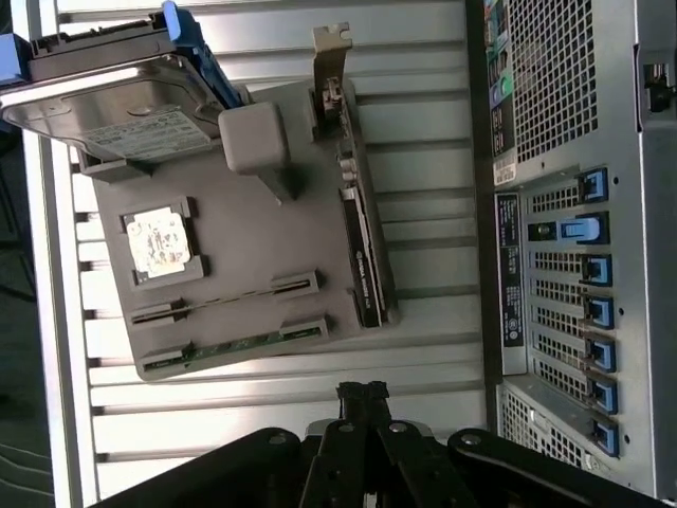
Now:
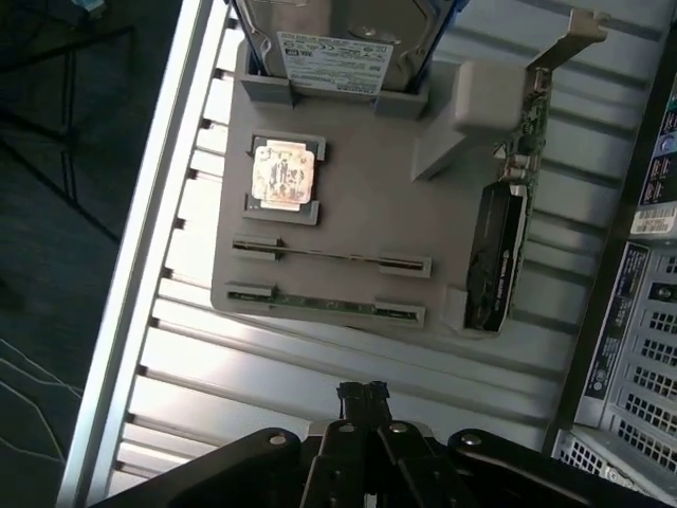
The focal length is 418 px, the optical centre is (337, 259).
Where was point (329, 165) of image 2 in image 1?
[201, 217]
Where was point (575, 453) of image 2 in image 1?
[511, 404]
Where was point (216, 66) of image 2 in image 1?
[71, 162]
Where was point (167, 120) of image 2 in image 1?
[44, 225]
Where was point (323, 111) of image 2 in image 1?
[178, 171]
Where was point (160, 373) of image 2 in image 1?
[121, 453]
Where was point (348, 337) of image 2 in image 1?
[274, 365]
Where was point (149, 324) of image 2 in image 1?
[93, 414]
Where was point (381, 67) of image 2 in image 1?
[190, 125]
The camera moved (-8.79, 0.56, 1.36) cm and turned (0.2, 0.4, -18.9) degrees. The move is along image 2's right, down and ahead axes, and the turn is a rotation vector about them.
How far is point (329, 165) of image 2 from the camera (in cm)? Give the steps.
In image 1: (201, 217)
Lens distortion: small
With the camera's turn undone = (201, 217) rotated by (-0.2, -0.4, 18.9) degrees = (219, 176)
Disparity in x = 219 - 329 = -110 px
Pixels from centre = 219 - 337 = -118 px
Depth = (focal length * move right - pixels from centre * move ahead) / disparity = (418 * (-8.79) - (-118) * 1.36) / (-110) = (-3674.22 - (-160.48)) / (-110) = -3513.74 / (-110) = 31.9 cm
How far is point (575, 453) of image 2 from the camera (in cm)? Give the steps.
In image 1: (511, 404)
Lens distortion: small
With the camera's turn undone = (511, 404) rotated by (-0.2, -0.4, 18.9) degrees = (451, 453)
Disparity in x = 451 - 575 = -124 px
Pixels from centre = 451 - 337 = 114 px
Depth = (focal length * move right - pixels from centre * move ahead) / disparity = (418 * (-8.79) - 114 * 1.36) / (-124) = (-3674.22 - 155.04) / (-124) = -3829.26 / (-124) = 30.9 cm
